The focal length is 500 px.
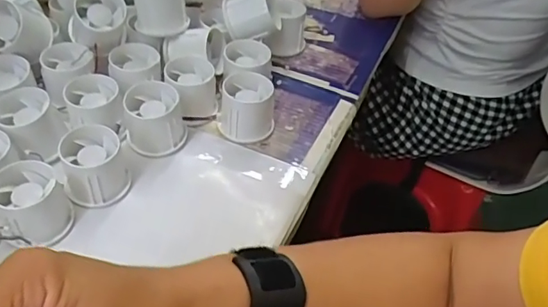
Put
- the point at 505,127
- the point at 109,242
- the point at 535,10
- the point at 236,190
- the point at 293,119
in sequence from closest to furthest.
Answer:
the point at 109,242 < the point at 236,190 < the point at 293,119 < the point at 535,10 < the point at 505,127

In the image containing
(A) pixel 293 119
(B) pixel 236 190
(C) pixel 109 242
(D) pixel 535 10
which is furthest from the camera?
(D) pixel 535 10

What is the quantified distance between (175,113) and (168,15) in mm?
123

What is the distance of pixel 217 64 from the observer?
564mm

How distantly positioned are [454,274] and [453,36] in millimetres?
510

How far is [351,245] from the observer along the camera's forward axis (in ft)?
1.05

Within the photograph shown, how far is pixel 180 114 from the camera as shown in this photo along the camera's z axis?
0.49m

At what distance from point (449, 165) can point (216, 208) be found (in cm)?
54.5

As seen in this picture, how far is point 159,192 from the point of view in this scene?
464 millimetres

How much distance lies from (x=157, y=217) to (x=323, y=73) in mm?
275

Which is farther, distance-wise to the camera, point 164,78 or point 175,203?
point 164,78

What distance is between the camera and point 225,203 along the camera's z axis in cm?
46.7

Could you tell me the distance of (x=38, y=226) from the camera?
391 mm

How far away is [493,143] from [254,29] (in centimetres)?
50.7

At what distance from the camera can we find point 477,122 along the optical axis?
807 millimetres

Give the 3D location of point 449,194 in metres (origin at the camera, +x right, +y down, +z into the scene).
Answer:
(0.334, 0.079, 0.976)

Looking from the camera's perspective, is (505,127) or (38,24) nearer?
(38,24)

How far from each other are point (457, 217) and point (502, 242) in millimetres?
722

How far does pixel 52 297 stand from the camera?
0.19m

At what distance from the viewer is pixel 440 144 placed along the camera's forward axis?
839mm

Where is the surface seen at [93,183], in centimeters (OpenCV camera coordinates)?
(-15.2, 2.6, 41.8)

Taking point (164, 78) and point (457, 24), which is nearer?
point (164, 78)

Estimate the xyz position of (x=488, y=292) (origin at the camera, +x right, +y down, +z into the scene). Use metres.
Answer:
(0.128, 0.083, 0.305)
